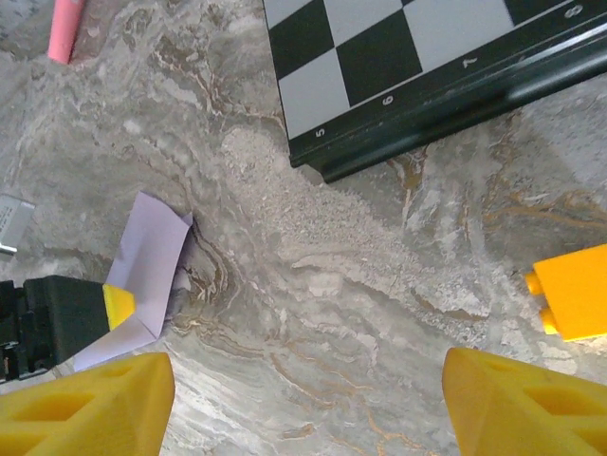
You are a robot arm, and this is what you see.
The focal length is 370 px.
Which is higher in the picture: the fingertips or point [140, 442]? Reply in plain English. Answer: The fingertips are higher in the picture.
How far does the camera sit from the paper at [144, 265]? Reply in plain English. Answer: Roughly 0.332m from the viewpoint.
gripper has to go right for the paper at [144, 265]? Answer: No
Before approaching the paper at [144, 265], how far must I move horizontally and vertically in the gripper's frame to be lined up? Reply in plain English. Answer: It's 0.144m left and 0.100m down.
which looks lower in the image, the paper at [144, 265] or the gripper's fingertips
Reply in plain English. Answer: The gripper's fingertips are lower in the image.
